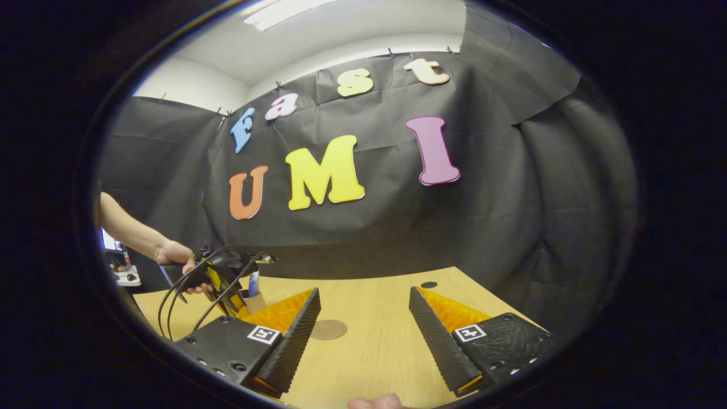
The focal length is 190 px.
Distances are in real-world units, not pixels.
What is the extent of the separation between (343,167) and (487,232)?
0.626m

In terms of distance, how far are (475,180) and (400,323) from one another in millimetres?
568

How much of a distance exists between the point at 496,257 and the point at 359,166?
66.6 centimetres

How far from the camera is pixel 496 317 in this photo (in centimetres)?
6.3

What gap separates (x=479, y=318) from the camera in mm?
75

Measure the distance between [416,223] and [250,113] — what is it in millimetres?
1430

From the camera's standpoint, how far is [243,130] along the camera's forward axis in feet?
3.215

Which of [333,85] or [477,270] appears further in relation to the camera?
[333,85]

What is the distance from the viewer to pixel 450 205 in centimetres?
58.5

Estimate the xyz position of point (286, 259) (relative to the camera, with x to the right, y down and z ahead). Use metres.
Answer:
(-0.347, 0.252, 0.725)

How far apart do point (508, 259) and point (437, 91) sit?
2.883 ft

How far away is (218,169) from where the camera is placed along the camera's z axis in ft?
3.189

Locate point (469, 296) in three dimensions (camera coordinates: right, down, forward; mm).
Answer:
(260, 246, 343)

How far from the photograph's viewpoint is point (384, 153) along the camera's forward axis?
66.6cm

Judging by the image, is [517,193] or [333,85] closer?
[517,193]

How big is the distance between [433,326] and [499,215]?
634mm

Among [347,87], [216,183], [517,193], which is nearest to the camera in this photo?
[517,193]

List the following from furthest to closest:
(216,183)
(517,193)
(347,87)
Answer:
(216,183)
(347,87)
(517,193)

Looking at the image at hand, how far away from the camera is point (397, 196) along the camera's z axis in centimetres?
62.8

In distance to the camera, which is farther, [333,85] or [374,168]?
[333,85]

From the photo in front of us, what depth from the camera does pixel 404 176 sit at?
62.5 cm

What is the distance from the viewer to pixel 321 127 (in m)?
0.796

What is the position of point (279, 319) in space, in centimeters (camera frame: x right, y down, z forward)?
(-5.5, 8.1, 8.6)
